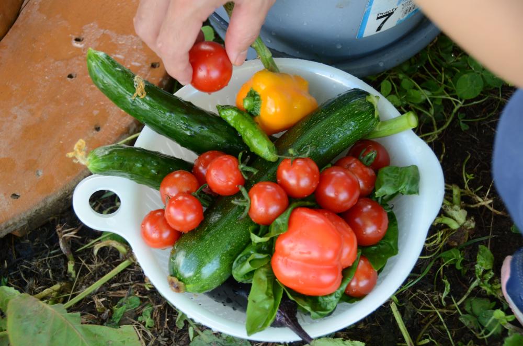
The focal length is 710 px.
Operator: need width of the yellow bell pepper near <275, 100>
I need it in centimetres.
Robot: Somewhere near 5.8 cm.
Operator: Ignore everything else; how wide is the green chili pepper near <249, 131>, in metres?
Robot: I'd say 0.015 m.
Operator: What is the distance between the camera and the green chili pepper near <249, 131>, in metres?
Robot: About 0.490 m from the camera.
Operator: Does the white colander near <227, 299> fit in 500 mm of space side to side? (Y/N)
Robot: Y.
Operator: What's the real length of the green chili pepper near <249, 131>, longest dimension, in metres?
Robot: My estimate is 0.055 m.
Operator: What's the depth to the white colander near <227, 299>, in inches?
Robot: Close to 19.9 in.
